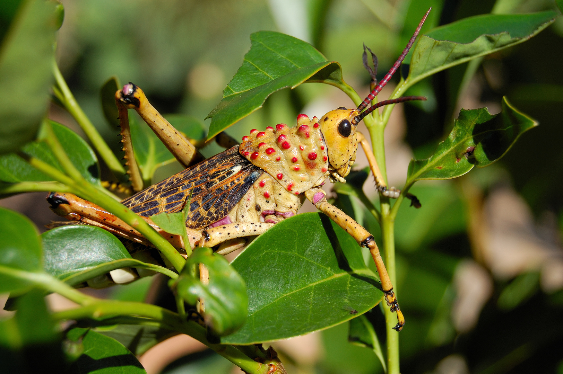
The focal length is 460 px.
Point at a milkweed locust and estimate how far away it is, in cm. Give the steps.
Pixel: (247, 179)
Endpoints: (47, 199), (377, 165)
Apparent size = sqrt((377 - 47)**2 + (199 - 165)**2) = 332 px
Real size ~ 9.0 cm
Depth = focal length * real size / apparent size = 460 * 9.0 / 332 = 12.5 cm
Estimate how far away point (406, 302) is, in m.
0.150
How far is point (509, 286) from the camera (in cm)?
16.0
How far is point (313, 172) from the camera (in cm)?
12.5
